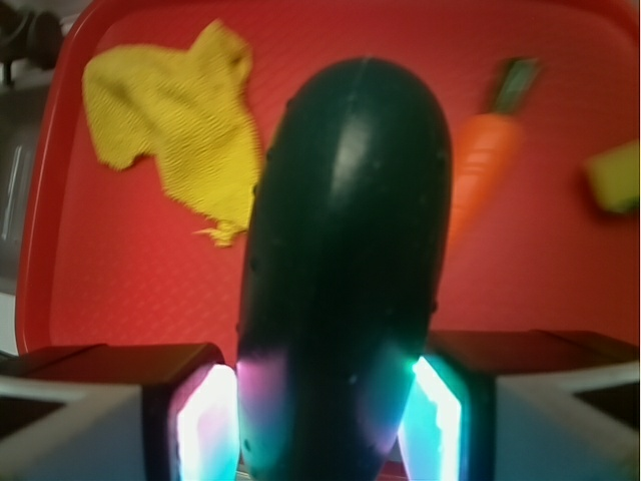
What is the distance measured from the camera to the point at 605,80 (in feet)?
0.64

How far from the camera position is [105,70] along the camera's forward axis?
238 mm

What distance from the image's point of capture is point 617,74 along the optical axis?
19.4 centimetres

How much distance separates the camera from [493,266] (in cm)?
20.2

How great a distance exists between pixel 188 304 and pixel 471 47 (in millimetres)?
262

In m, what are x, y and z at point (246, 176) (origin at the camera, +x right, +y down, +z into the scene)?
(-0.039, -0.047, 0.226)

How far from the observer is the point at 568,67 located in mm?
200

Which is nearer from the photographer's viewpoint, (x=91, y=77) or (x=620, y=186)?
(x=620, y=186)

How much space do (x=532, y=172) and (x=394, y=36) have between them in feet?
0.42

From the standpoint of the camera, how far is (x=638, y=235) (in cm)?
18.8

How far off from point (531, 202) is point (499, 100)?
6.7cm

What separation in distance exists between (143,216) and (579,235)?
0.30 meters

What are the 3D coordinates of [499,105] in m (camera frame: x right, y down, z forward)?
(0.122, -0.087, 0.199)

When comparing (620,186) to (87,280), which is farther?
(87,280)

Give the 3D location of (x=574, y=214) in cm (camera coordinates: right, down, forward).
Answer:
(16.9, -1.9, 19.5)

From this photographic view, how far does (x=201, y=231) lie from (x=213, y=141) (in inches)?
2.52

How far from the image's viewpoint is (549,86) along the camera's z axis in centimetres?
20.1

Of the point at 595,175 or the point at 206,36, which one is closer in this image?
the point at 595,175

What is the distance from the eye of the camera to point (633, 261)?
7.39 inches

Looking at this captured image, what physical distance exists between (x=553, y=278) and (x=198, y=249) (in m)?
0.23

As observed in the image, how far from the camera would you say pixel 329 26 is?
22.9 centimetres
